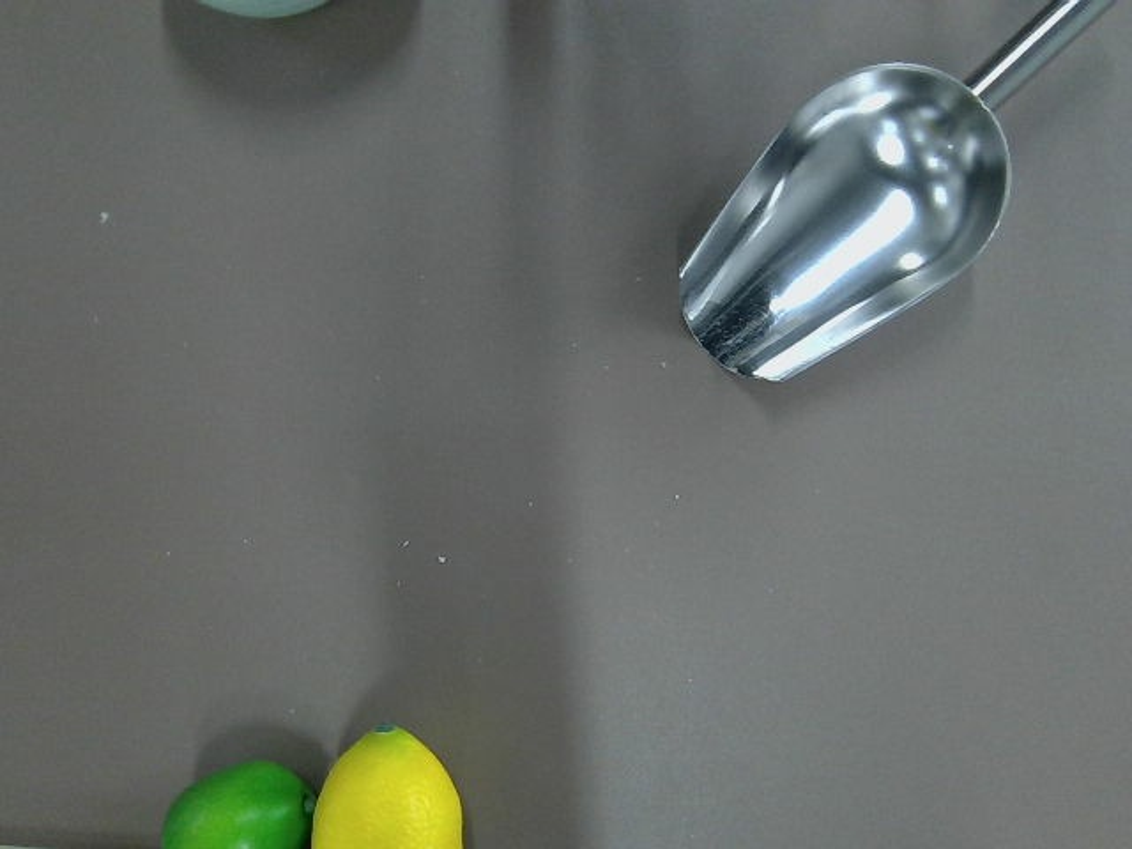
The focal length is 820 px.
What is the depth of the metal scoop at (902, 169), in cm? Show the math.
Real span ≈ 9.3 cm
Edges: (817, 98), (986, 240)
Span in the image = sqrt((986 - 817)^2 + (240 - 98)^2) = 221 px
Distance = focal length * real span / span in the image = 820 * 9.3 / 221 = 34.5 cm
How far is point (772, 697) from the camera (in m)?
0.380
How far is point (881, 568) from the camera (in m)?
0.376
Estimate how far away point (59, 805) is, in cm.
41.6
